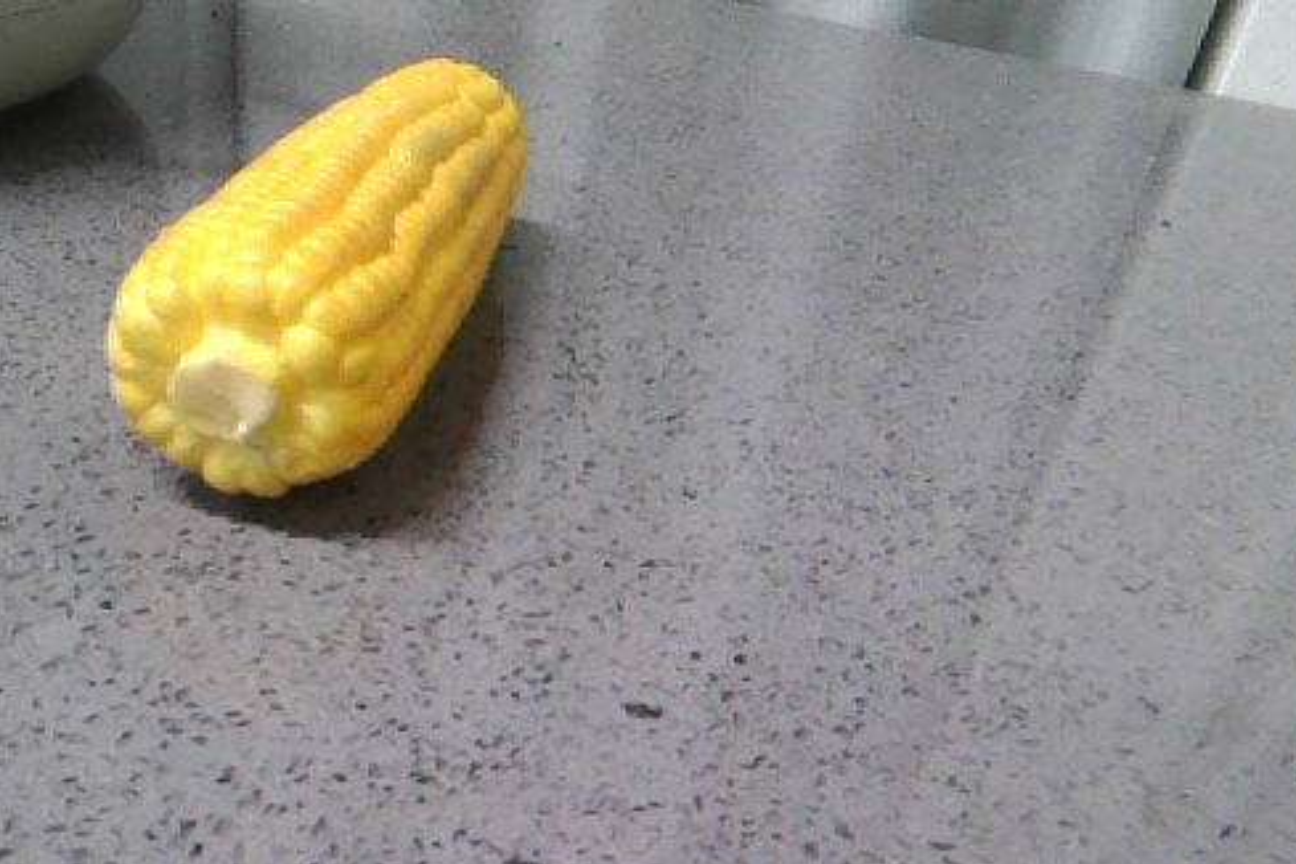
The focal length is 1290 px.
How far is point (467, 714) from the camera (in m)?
0.19
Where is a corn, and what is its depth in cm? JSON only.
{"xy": [284, 319], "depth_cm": 20.1}
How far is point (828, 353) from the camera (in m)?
0.31
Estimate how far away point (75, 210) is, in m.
0.32
